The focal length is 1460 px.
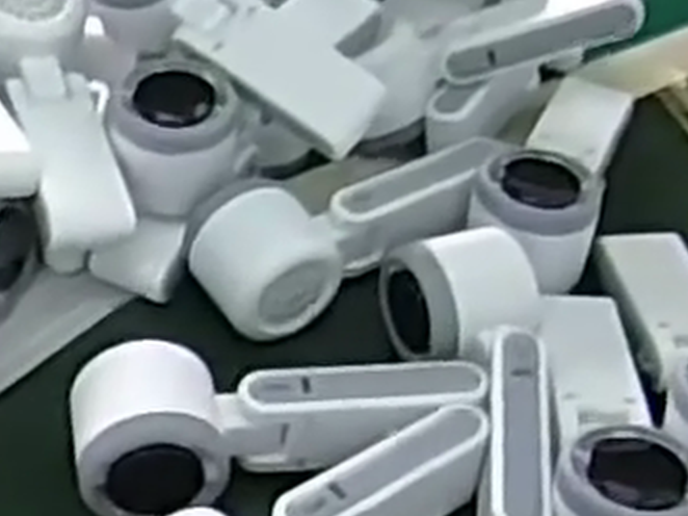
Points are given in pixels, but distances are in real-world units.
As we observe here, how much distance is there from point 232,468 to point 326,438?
0.04 m

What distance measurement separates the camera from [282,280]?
0.64 m

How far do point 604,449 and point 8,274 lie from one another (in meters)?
0.28

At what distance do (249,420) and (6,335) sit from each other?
0.432 feet

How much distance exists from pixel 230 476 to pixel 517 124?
0.976 ft

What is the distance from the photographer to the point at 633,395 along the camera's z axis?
615 mm

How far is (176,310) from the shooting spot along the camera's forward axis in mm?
671

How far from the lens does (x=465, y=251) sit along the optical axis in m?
0.64

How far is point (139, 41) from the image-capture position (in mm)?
709

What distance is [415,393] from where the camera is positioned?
0.60 metres

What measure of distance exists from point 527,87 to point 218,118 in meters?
0.22

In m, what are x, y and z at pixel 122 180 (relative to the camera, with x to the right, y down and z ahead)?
(-0.100, -0.035, 0.651)

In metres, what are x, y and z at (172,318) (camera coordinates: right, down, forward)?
(-0.079, 0.028, 0.666)

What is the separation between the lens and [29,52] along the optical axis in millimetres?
689

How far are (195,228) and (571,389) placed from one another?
0.591 feet

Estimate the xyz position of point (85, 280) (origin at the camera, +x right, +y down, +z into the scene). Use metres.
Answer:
(-0.120, 0.010, 0.674)

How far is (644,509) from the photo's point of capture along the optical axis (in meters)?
0.56

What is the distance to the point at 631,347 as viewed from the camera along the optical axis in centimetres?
64.9
